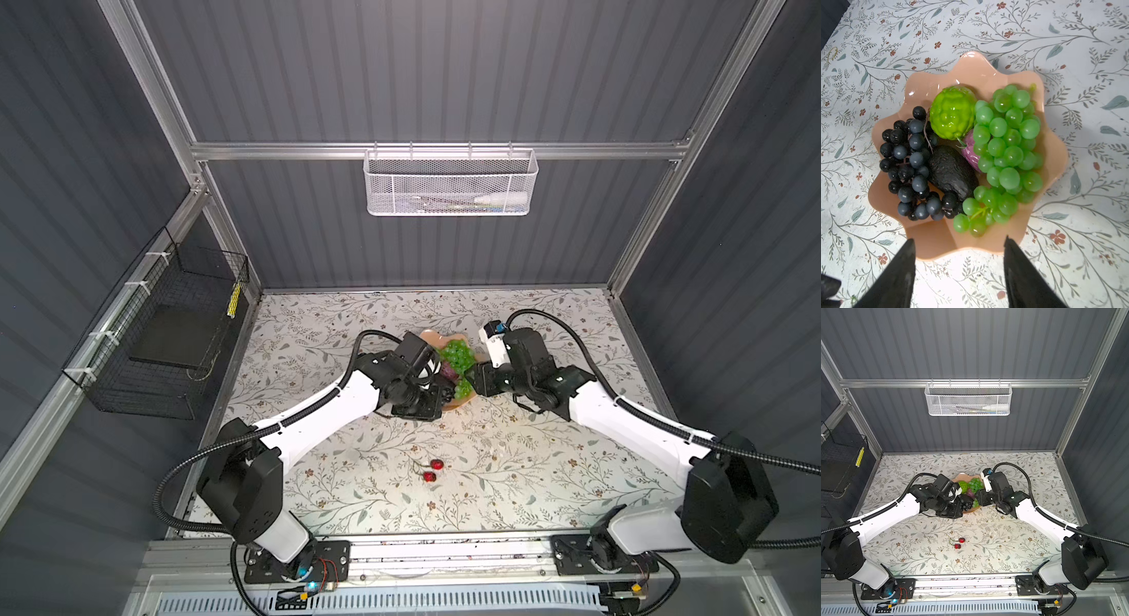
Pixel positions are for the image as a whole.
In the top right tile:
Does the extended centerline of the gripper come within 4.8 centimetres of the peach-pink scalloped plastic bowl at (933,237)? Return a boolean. False
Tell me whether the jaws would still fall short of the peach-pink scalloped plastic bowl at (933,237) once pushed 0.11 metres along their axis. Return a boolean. False
